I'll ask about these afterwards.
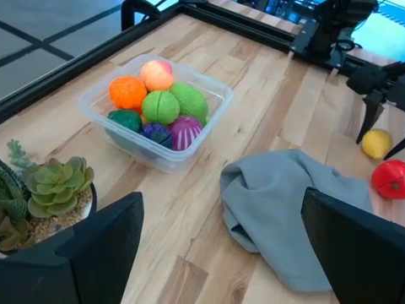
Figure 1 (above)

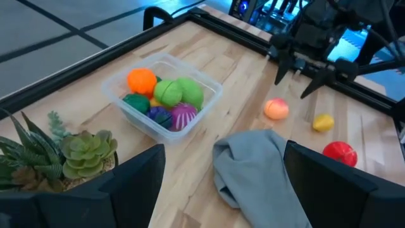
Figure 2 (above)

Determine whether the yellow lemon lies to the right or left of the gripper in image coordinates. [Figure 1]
right
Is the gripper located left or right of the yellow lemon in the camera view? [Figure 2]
left
